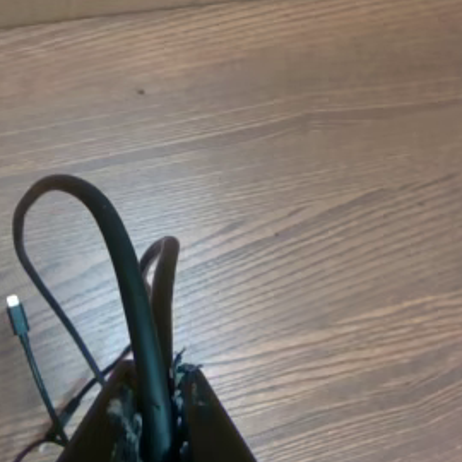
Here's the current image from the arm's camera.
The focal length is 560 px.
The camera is 51.6 centimeters above the table.
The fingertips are 41.7 centimeters off the table.
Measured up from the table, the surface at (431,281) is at 0.0 centimeters.
